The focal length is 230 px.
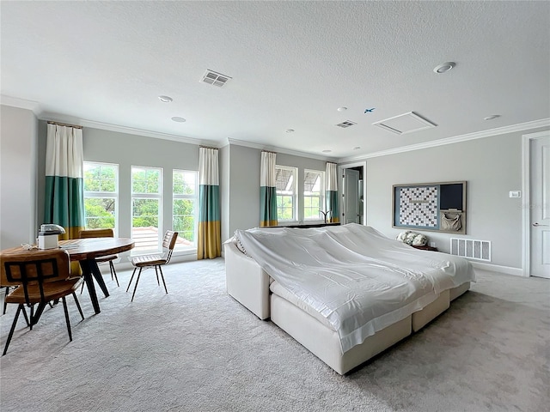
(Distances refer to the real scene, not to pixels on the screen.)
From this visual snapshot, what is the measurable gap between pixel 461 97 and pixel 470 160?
7.25 ft

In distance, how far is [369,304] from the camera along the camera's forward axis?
1744mm

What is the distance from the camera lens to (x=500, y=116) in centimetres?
359

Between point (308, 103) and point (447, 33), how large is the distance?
1.67 metres

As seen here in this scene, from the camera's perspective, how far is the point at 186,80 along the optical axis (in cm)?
267

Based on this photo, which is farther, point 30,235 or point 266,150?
point 266,150

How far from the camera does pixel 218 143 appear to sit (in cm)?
545

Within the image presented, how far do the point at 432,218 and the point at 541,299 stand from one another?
225 cm

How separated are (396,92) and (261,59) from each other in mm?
1771

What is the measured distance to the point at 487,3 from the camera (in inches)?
63.4

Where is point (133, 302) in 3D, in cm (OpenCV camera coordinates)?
(-179, 122, 289)

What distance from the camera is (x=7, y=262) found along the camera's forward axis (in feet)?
5.98

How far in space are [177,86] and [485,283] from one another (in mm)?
5319

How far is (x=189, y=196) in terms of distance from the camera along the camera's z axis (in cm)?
521

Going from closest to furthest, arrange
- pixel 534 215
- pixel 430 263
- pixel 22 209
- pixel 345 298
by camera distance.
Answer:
pixel 345 298 → pixel 430 263 → pixel 22 209 → pixel 534 215

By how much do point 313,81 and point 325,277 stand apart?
7.20 feet

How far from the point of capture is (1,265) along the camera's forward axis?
183cm

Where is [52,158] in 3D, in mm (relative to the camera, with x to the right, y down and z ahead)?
(-3597, -772, 3699)

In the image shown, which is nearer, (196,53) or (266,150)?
(196,53)

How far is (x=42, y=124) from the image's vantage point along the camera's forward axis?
3.76m

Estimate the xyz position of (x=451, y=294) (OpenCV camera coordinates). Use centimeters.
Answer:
(220, 111, 285)

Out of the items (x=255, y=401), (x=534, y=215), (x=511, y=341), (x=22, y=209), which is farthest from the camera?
(x=534, y=215)

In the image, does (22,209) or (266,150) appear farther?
(266,150)
